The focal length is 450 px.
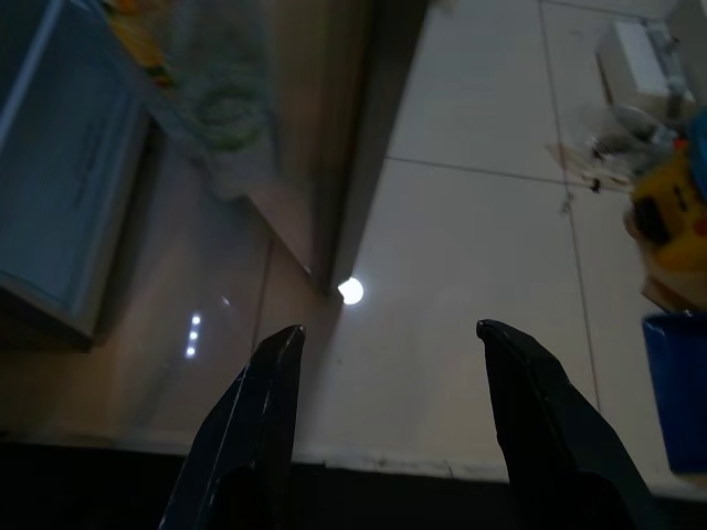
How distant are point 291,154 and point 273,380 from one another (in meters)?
0.320

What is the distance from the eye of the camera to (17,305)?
464mm

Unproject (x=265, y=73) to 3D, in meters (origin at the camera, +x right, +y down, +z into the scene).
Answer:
(-0.060, -0.126, 0.305)

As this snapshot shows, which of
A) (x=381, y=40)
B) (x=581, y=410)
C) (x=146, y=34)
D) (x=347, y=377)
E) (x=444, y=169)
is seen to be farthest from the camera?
(x=444, y=169)

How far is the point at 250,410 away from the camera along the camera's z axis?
0.077 metres

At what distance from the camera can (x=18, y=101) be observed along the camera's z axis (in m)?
0.439

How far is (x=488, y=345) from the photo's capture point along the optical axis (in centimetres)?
10.9

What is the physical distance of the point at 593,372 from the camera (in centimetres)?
72.6

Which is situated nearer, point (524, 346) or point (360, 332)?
point (524, 346)

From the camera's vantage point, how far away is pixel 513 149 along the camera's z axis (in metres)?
0.868

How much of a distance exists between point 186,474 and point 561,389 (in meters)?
0.065

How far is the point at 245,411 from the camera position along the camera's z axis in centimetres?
7.7

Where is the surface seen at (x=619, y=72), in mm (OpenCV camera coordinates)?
(529, -372, 890)

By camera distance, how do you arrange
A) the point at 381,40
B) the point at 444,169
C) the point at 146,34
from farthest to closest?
the point at 444,169 → the point at 146,34 → the point at 381,40

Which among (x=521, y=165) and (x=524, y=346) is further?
(x=521, y=165)

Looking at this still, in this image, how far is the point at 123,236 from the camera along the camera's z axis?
0.710 m

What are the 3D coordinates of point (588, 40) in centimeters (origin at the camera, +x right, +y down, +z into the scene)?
(51.7, -48.1, 98.4)

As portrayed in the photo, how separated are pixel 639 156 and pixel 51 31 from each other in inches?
37.38

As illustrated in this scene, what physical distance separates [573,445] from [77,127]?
0.637m

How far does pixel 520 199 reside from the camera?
2.739ft

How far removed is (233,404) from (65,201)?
22.49 inches

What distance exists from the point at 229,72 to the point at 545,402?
1.008 ft

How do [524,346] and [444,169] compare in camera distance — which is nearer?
[524,346]
